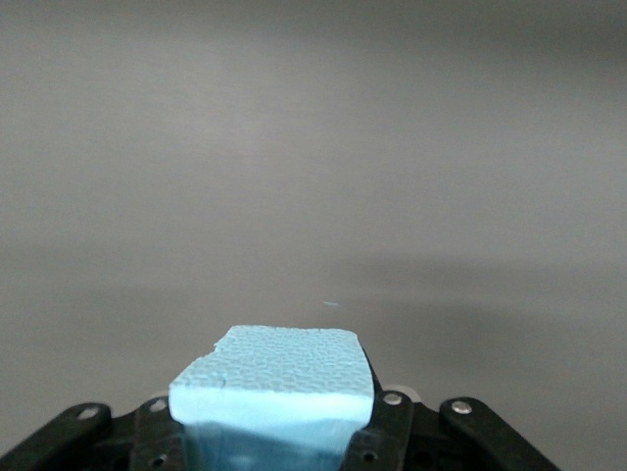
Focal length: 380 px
Is the spot at pixel (509, 370) farther from the camera than the spot at pixel (262, 356), or is it the other way around?
[A] the spot at pixel (262, 356)
[B] the spot at pixel (509, 370)
B
camera to the spot at pixel (114, 440) distance pls
[A] 1.2 cm
[B] 5.0 cm
[C] 10.5 cm
[D] 2.4 cm
C
Please report the distance between the lens and the spot at pixel (179, 36).
[A] 8.9 cm
[B] 18.5 cm
[C] 4.3 cm
[D] 38.3 cm
D
Can you tell how far the spot at pixel (367, 382) is from the camera?
[A] 11.4 cm
[B] 5.6 cm
[C] 23.2 cm
A
Compute the depth of the spot at pixel (402, 16) in camera coordinates.
[A] 36.8 cm
[B] 70.4 cm
[C] 19.2 cm
A
At what distance from the camera does the spot at pixel (371, 425) appear?
[A] 16.1 cm
[B] 10.1 cm
[C] 41.0 cm
[D] 25.7 cm
B
